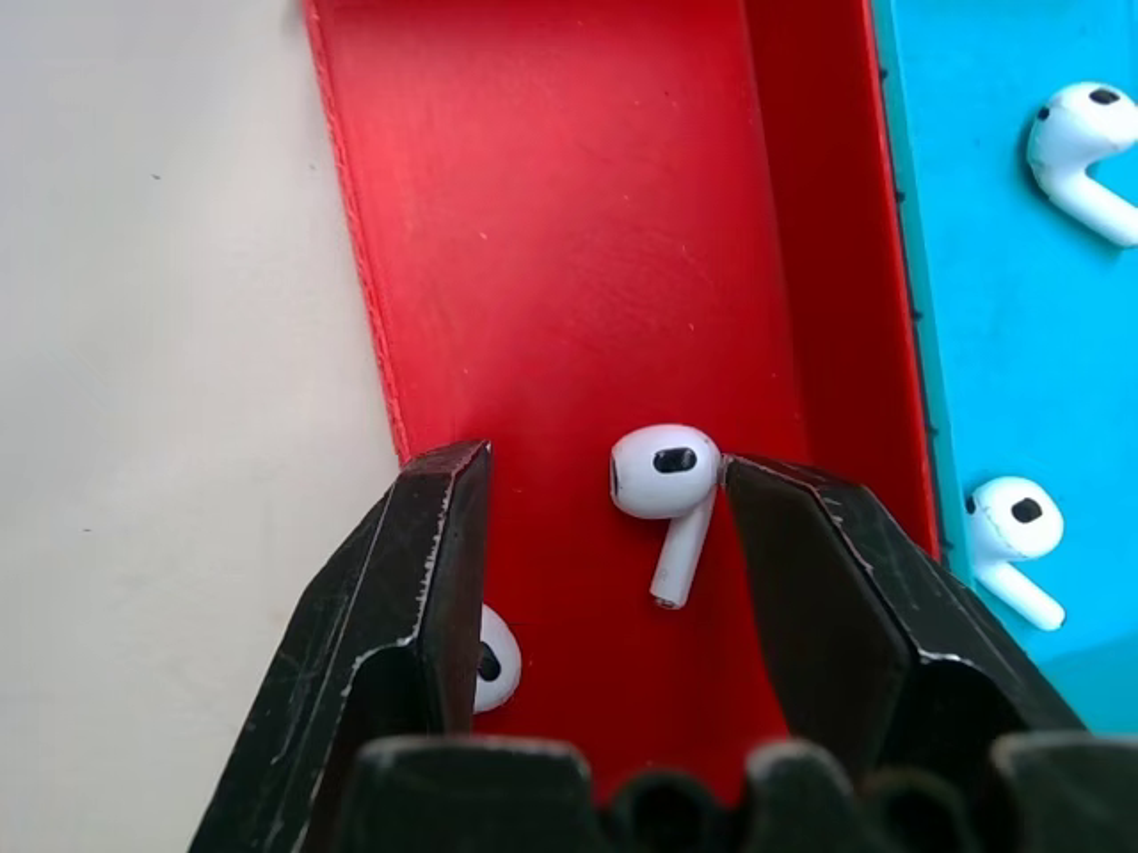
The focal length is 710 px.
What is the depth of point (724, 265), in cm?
11.8
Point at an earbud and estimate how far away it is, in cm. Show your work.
Location: (665, 466)
Opposite edges: (665, 425), (665, 606)
Size in the image = 606 - 425 = 181 px
Actual size ~ 2.8 cm
Depth = focal length * actual size / size in the image = 710 * 2.8 / 181 = 11.0 cm
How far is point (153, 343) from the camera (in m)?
0.108
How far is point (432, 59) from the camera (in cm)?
10.9
